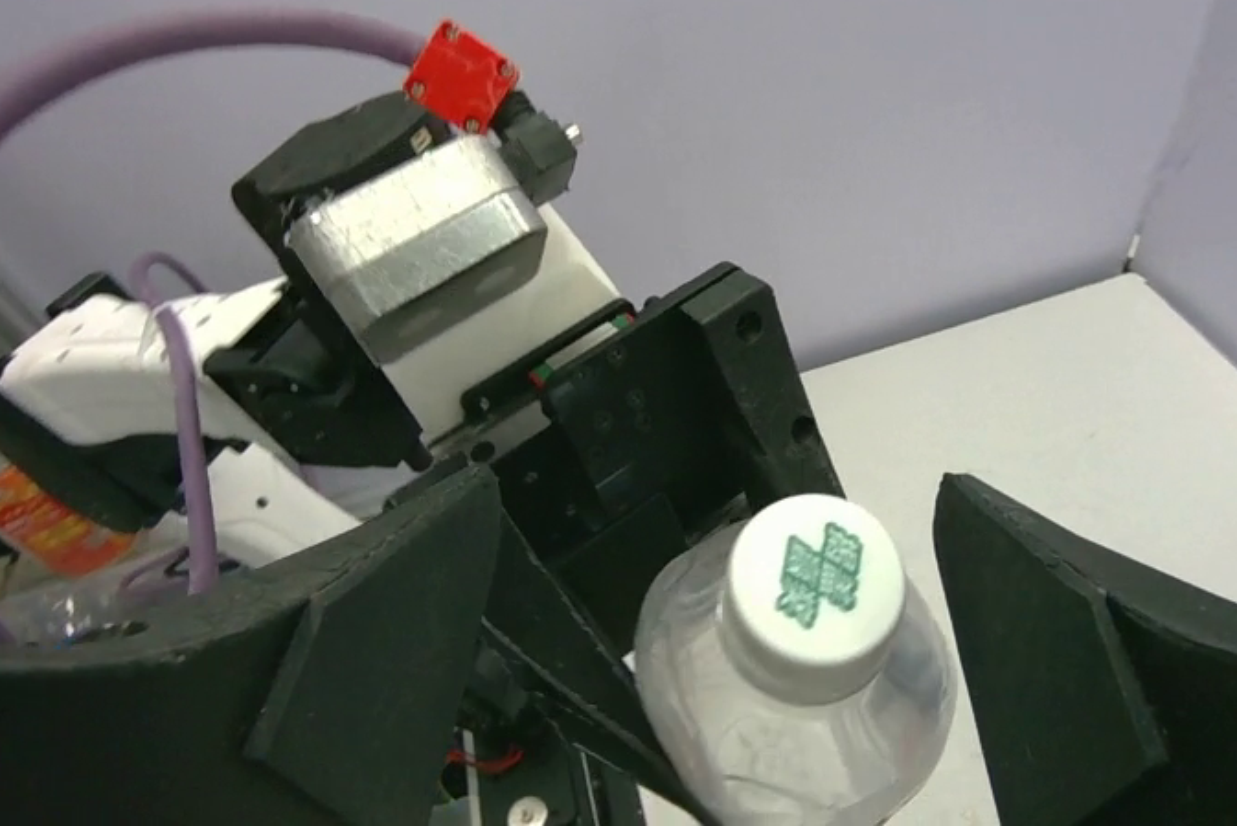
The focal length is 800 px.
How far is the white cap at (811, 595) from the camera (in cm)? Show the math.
Physical size ~ 3.6 cm
Edges: (778, 698), (843, 501)
Apparent size = sqrt((843 - 778)**2 + (698 - 501)**2) = 207 px
Distance = focal length * physical size / apparent size = 800 * 3.6 / 207 = 13.9 cm
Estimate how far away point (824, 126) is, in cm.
69.5
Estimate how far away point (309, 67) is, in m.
0.53
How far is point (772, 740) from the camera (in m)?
0.15
